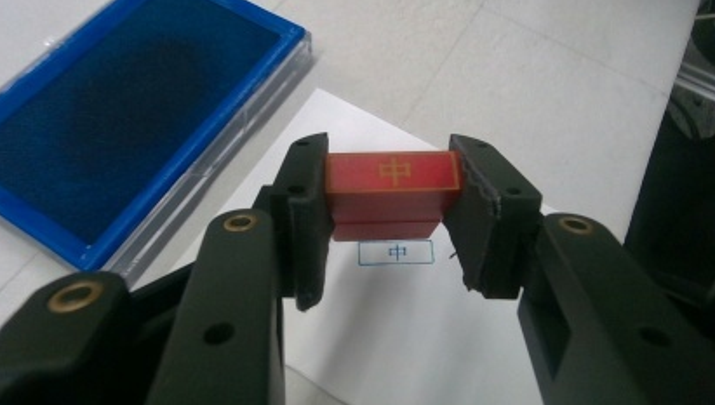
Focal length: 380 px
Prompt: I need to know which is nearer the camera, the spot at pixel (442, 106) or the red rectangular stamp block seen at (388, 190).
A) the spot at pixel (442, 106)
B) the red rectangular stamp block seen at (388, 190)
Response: B) the red rectangular stamp block seen at (388, 190)

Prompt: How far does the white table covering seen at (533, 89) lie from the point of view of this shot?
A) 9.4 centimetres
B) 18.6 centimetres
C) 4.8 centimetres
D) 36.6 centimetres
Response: B) 18.6 centimetres

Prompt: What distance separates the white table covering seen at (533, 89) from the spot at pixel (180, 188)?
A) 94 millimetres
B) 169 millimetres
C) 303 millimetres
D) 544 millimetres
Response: B) 169 millimetres

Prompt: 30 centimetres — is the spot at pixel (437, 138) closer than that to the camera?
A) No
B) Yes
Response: B) Yes

